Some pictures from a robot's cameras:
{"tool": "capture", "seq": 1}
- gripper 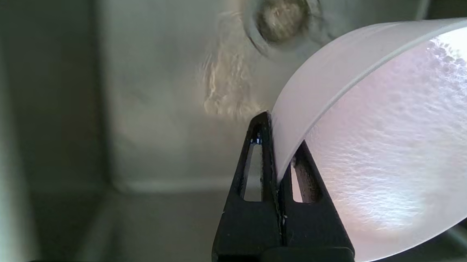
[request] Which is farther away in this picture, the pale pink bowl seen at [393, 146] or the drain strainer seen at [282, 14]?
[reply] The drain strainer.
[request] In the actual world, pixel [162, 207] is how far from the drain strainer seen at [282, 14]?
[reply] 33.0 centimeters.
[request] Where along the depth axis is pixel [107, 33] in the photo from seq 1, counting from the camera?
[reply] 33.3 centimeters.
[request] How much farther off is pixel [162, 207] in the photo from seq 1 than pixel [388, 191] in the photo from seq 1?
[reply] 22.2 centimeters.
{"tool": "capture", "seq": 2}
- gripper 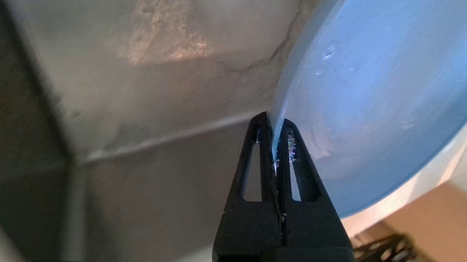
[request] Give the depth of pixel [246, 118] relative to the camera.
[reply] 44.8 centimeters.
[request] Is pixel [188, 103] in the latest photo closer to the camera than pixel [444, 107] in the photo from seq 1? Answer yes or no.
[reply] No.
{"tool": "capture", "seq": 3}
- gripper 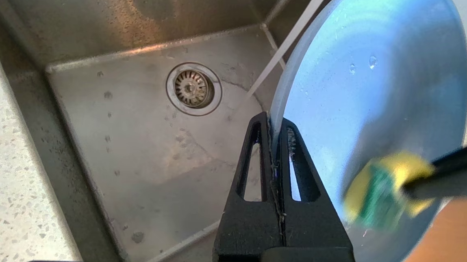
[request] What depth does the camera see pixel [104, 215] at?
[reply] 42.9 centimeters.
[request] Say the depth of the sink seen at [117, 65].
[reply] 50.6 centimeters.
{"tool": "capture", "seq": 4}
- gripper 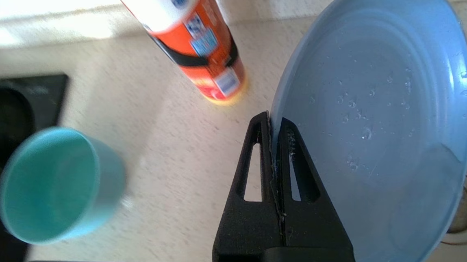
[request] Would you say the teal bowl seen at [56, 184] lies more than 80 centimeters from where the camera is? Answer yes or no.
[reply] No.
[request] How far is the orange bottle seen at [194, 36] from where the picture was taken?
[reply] 18.8 centimeters.
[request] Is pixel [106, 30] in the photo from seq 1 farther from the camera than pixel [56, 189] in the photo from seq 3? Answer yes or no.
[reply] Yes.
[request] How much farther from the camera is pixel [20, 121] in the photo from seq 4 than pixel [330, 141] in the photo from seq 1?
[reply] 21.6 centimeters.
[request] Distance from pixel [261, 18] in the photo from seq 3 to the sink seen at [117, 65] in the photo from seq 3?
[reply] 34.3 centimeters.
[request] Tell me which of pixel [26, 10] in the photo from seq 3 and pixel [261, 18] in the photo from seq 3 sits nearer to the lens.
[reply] Pixel [26, 10] in the photo from seq 3.
